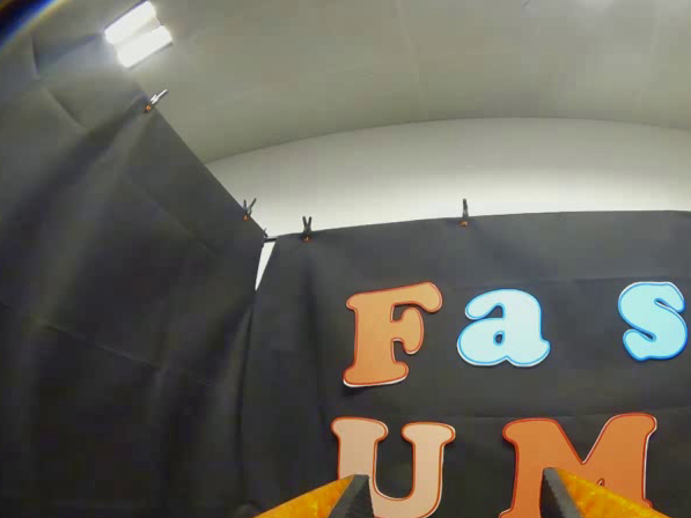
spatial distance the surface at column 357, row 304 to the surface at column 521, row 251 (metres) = 0.414
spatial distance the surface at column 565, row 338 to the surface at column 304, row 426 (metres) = 0.611
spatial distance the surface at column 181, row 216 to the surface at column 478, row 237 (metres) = 0.724
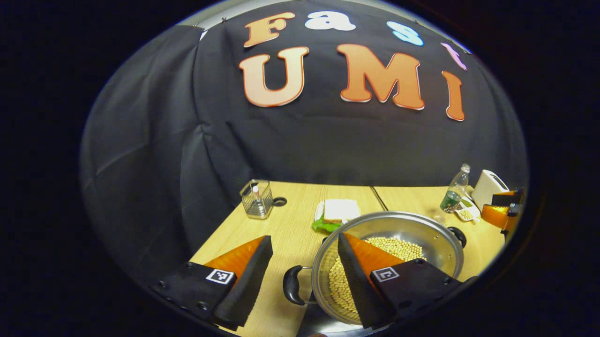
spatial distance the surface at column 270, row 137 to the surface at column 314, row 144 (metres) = 0.168
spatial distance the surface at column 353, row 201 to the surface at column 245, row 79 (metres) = 0.600
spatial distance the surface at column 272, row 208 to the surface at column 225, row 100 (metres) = 0.520
